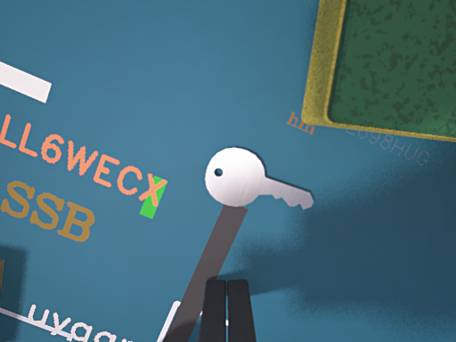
<question>to reach the key the gripper should move how much each direction in its frame
Roughly is fine. Reply in plain English.</question>
<answer>1 cm to the right, 5 cm up and 0 cm back to reach the key.</answer>
